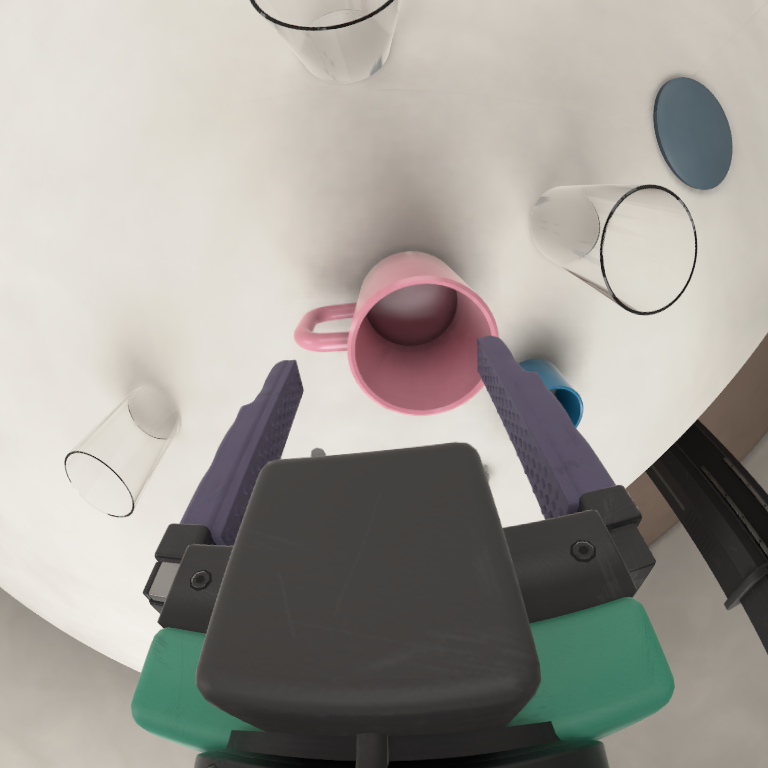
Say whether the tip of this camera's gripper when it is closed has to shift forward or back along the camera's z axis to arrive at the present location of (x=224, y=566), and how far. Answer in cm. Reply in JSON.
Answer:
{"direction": "back", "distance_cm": 10.9}

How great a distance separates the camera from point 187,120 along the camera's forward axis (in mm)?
204

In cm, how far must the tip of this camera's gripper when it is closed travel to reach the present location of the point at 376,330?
12.2

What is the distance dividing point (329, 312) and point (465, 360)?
0.319 feet

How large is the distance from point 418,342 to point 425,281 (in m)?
0.114

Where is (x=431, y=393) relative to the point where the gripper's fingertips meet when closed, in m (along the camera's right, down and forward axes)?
(0.028, 0.015, 0.061)

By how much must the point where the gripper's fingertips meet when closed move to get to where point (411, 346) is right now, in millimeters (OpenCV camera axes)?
(20, -20, 123)

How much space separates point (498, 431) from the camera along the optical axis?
0.342 m

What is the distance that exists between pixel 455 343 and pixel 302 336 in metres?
0.109

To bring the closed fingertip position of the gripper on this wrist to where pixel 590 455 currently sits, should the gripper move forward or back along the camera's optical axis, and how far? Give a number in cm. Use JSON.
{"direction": "back", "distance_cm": 8.3}

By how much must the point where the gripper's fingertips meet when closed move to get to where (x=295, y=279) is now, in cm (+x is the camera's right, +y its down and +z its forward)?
(-6.8, -7.0, 10.2)

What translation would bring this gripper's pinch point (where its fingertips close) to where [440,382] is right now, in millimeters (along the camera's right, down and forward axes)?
(34, 8, 68)

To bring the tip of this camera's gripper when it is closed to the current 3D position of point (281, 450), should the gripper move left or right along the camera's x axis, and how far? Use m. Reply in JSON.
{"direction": "left", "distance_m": 0.039}

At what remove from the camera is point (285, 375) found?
0.152 m

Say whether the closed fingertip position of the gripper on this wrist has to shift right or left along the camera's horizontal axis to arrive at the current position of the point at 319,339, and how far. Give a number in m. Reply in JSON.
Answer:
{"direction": "left", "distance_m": 0.038}

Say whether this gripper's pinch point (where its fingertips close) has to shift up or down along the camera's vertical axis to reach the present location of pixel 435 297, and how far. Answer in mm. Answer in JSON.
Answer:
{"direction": "up", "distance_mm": 56}

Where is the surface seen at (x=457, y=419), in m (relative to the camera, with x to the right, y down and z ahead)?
(0.066, 0.032, 0.334)

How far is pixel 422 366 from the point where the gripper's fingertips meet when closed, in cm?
9.6

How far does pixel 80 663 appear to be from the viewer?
1021 mm

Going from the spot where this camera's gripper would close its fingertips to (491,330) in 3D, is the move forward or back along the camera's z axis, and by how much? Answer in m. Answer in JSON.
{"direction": "forward", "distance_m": 0.023}
